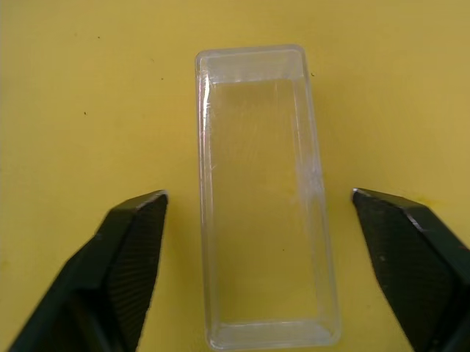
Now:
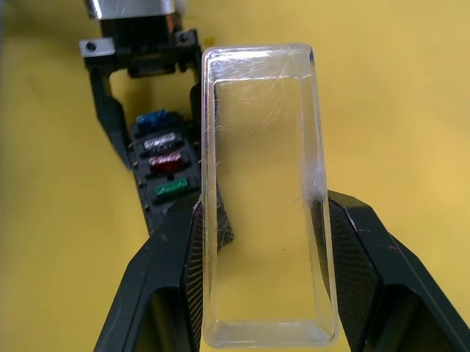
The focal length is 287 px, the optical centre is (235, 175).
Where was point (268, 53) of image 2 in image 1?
moved
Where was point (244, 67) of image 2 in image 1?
moved
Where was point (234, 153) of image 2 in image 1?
moved
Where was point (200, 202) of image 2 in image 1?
on the gripper
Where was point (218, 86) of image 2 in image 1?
moved
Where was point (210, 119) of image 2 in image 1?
moved
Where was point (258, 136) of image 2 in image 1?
moved
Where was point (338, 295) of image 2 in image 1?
on the gripper
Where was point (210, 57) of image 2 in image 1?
moved
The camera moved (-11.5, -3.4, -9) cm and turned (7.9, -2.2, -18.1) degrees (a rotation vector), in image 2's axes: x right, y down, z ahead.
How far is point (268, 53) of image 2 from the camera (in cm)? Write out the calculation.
Match in image 1: it moved, so can't triangulate
Depth by eye ≈ 9.9 cm
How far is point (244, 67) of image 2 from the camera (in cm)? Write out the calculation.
Match in image 1: it moved, so can't triangulate
Depth by eye ≈ 10.2 cm
